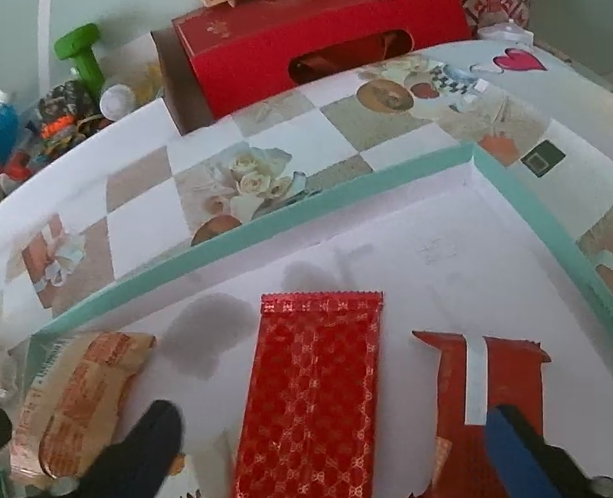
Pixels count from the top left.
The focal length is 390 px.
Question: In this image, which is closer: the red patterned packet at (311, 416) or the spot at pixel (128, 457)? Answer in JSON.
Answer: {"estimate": "spot at pixel (128, 457)"}

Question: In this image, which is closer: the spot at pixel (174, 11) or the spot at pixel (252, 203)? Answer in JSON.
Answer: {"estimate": "spot at pixel (252, 203)"}

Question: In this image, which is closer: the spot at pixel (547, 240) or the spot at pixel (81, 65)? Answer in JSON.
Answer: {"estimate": "spot at pixel (547, 240)"}

